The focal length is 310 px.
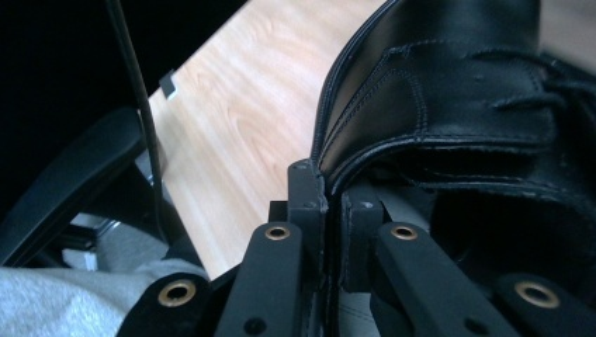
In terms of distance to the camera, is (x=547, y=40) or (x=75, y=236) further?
(x=75, y=236)

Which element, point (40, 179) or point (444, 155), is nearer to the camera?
point (444, 155)

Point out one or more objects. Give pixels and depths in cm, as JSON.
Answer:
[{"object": "wooden table", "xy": [241, 118], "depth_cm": 38.3}]

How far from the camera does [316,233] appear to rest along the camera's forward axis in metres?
0.081

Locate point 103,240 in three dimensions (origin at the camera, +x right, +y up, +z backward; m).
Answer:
(-0.914, -0.343, -1.431)

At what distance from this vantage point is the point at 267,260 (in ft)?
0.208

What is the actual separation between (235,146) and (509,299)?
0.338m

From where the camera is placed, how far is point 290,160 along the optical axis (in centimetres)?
32.9

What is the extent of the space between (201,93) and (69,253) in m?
1.408

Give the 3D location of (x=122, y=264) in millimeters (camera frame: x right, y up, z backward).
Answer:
(-764, -424, -1331)

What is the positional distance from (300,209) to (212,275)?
27.0 centimetres

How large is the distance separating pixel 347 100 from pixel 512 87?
0.183ft

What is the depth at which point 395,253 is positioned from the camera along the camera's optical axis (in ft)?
0.211

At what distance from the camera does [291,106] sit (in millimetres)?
358

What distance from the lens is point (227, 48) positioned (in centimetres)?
44.8

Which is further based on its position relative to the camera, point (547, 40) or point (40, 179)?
point (40, 179)

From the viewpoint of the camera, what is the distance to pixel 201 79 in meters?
0.445

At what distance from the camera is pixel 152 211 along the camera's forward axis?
48.3cm
